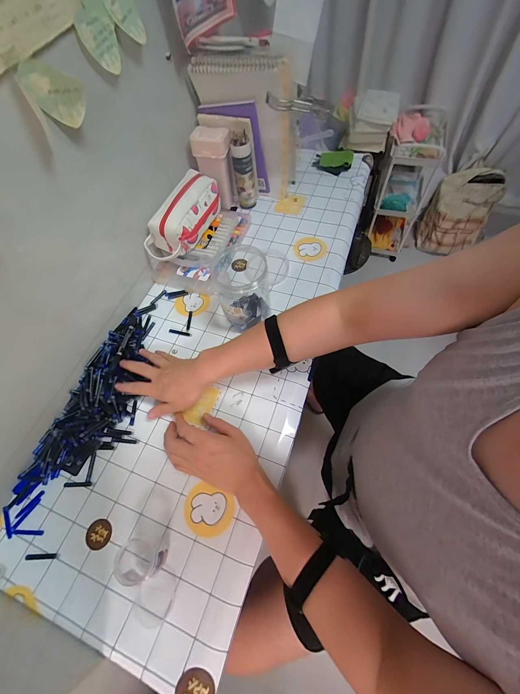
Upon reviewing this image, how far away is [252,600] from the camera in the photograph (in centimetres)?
50.7

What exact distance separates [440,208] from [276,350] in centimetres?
167.9

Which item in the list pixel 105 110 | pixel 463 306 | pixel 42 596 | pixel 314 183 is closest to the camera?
pixel 463 306

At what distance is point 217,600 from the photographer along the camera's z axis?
0.379 meters

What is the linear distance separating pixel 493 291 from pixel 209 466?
394mm

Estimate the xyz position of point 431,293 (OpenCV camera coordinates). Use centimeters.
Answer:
(18.4, -5.8, 29.4)

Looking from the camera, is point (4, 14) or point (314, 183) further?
point (314, 183)

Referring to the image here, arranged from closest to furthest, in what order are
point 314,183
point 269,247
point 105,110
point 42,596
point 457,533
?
1. point 457,533
2. point 42,596
3. point 105,110
4. point 269,247
5. point 314,183

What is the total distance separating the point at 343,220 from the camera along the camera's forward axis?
73.2 centimetres

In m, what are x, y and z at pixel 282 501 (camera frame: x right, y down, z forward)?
(0.032, 0.216, 0.384)

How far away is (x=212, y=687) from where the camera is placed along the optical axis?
0.342 metres

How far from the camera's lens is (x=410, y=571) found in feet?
0.943

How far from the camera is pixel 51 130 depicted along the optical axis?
0.378 m

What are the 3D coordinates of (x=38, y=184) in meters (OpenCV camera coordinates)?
(-0.320, -0.234, 0.396)

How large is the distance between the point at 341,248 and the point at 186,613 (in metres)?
0.751

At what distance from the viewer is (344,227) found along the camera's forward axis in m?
0.719

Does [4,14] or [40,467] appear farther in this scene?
[40,467]

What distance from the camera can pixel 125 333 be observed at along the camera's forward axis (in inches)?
23.04

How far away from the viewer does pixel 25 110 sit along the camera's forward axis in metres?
0.344

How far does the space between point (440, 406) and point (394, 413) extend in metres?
0.117

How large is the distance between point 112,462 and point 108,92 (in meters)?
0.618

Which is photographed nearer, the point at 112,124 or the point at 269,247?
the point at 112,124

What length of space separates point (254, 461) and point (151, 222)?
51.4cm
